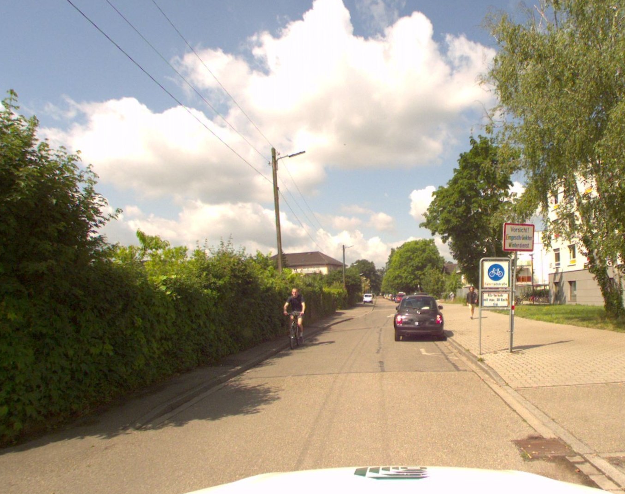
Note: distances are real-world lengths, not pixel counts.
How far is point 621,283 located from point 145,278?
53.0ft

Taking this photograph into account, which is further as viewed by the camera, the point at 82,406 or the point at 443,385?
the point at 443,385

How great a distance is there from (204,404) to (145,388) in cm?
163

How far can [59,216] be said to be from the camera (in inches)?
233

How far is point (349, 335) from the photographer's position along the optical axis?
17.5 meters

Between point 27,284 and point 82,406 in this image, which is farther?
point 82,406

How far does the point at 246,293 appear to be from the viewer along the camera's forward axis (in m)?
13.7

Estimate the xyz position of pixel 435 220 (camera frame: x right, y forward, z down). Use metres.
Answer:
(11.50, 40.04, -2.39)

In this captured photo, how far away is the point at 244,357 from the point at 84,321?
524cm

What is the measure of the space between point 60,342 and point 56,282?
29.7 inches

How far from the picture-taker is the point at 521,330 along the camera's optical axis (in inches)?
549

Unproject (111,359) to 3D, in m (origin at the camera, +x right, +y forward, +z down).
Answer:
(-2.93, 7.16, 1.71)

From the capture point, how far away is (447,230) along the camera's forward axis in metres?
37.0

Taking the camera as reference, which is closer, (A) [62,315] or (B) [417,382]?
(A) [62,315]

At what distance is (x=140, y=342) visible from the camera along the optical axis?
7.83m

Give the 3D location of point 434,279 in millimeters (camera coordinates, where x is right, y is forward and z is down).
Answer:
(22078, 76807, 5828)

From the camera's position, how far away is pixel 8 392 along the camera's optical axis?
17.0 ft

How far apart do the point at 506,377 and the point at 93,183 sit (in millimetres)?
6694

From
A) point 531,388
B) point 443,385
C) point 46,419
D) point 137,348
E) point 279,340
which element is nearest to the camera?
point 46,419

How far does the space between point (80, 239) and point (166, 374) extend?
358cm

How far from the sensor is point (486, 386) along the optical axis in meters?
6.54

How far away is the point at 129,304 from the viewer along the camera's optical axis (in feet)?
25.9

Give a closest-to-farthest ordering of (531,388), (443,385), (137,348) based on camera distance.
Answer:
(531,388) → (443,385) → (137,348)
